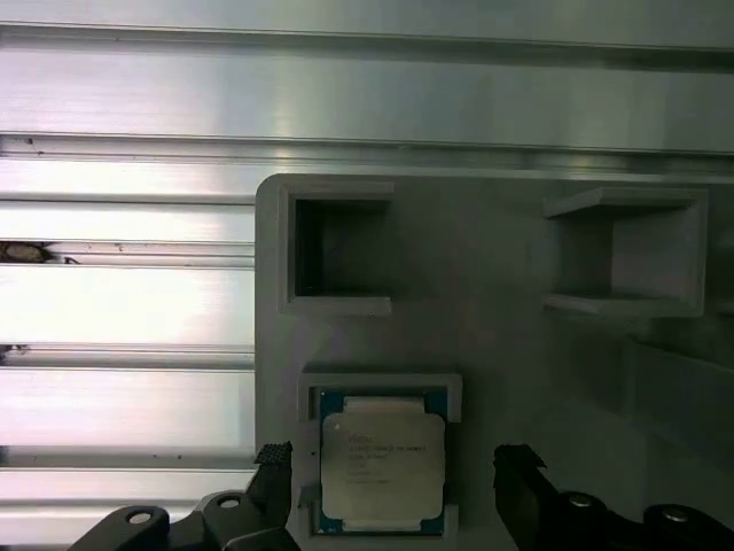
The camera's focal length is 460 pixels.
lens-to-pixel column 289, row 341 distance (centimeters):
16.9
straight-line distance pixel column 243, row 75 to the cpu located at column 381, row 463 (centimeters):
15.0
distance camera to pixel column 49, row 46 (centimeters):
16.8
lens-to-cpu located at column 381, row 463 distance (centimeters):
15.7
depth reading for pixel column 313, row 480 (centimeters):
16.9
depth at pixel column 616, row 35 (centimeters):
17.3
pixel column 173, row 324 distance to camera (centimeters):
17.4
